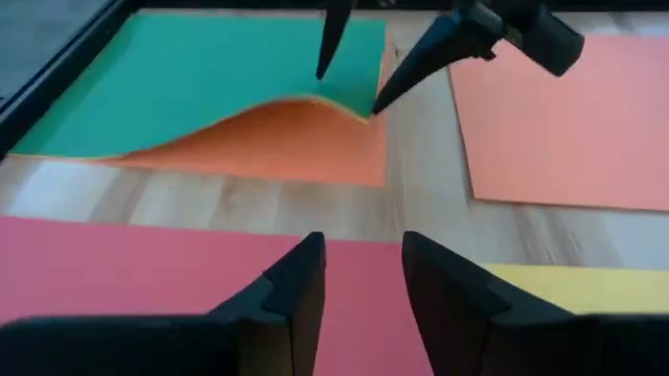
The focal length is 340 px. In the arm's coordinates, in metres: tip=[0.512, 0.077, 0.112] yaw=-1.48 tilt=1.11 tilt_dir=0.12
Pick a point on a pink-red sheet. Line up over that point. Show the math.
Pink-red sheet: pixel (124, 273)
Where the gripper would land: (368, 350)
Error right in the picture ≈ -0.148 m
Error up in the picture ≈ 0.046 m
Picture right, in the arm's axes = (cos(yaw), sin(yaw)) = (cos(-1.48), sin(-1.48)) = (0.091, -0.996)
Picture up, in the arm's axes = (-sin(yaw), cos(yaw)) = (0.996, 0.091)
Move = error right * picture right + error up * picture up = -0.148 * (0.091, -0.996) + 0.046 * (0.996, 0.091) = (0.032, 0.152) m
Goal = tip + move = (0.512, 0.077) + (0.032, 0.152) = (0.544, 0.229) m
Distance to move = sqrt(0.032^2 + 0.152^2) = 0.155 m
Lined up already (within 0.02 m)? 0.155 >= 0.02, so no
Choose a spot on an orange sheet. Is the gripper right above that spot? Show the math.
Orange sheet: pixel (293, 141)
Where the gripper would land: (368, 350)
Error right in the picture ≈ -0.051 m
Error up in the picture ≈ 0.158 m
Picture right, in the arm's axes = (cos(yaw), sin(yaw)) = (cos(-1.48), sin(-1.48)) = (0.091, -0.996)
Picture up, in the arm's axes = (-sin(yaw), cos(yaw)) = (0.996, 0.091)
Move = error right * picture right + error up * picture up = -0.051 * (0.091, -0.996) + 0.158 * (0.996, 0.091) = (0.153, 0.065) m
Goal = tip + move = (0.512, 0.077) + (0.153, 0.065) = (0.665, 0.142) m
Distance to move = sqrt(0.153^2 + 0.065^2) = 0.166 m
Lined up (within 0.02 m)? 0.166 >= 0.02, so no
